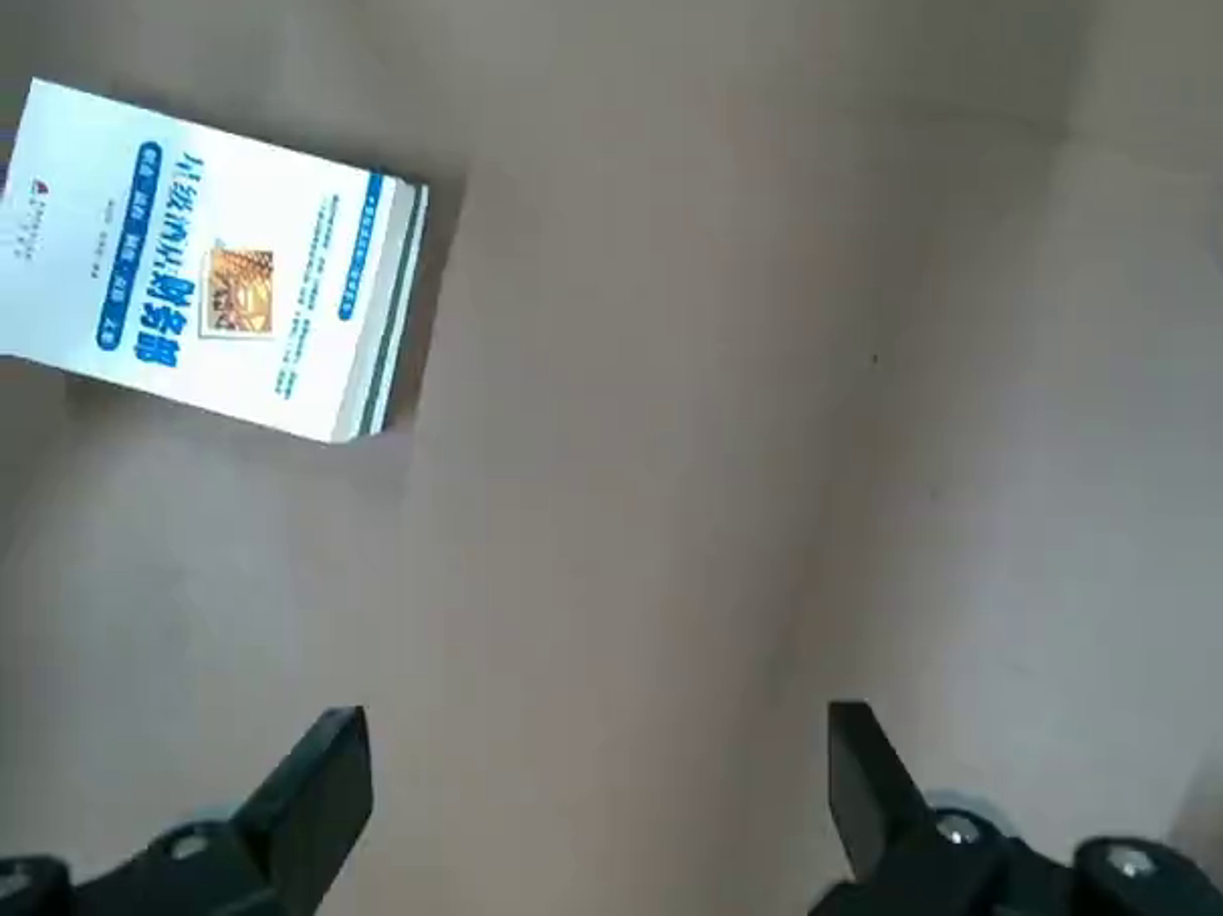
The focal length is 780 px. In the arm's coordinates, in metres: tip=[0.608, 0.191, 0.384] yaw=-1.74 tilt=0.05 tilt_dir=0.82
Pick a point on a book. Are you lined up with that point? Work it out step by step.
Book: at (208, 269)
Where the gripper would land: (663, 468)
Error right in the image ≈ -0.277 m
Error up in the image ≈ 0.129 m
Image right, in the arm's axes = (cos(yaw), sin(yaw)) = (cos(-1.74), sin(-1.74)) = (-0.168, -0.986)
Image up, in the arm's axes = (-sin(yaw), cos(yaw)) = (0.986, -0.168)
Move = error right * image right + error up * image up = -0.277 * (-0.168, -0.986) + 0.129 * (0.986, -0.168) = (0.174, 0.251) m
Goal = tip + move = (0.608, 0.191) + (0.174, 0.251) = (0.782, 0.442) m
Distance to move = sqrt(0.174^2 + 0.251^2) = 0.305 m
Lined up (within 0.02 m)? 0.305 >= 0.02, so no
